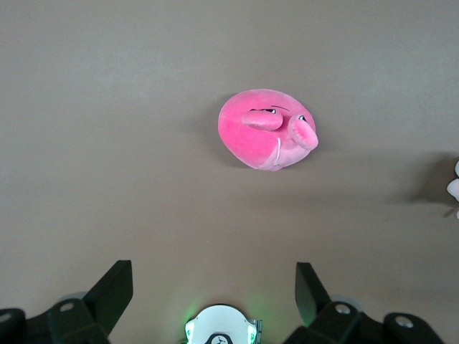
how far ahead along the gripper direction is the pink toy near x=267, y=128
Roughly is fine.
0.27 meters
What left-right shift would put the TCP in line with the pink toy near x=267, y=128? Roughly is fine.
right: 0.06 meters
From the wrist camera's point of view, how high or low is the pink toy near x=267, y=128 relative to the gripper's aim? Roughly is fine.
up: 0.11 meters
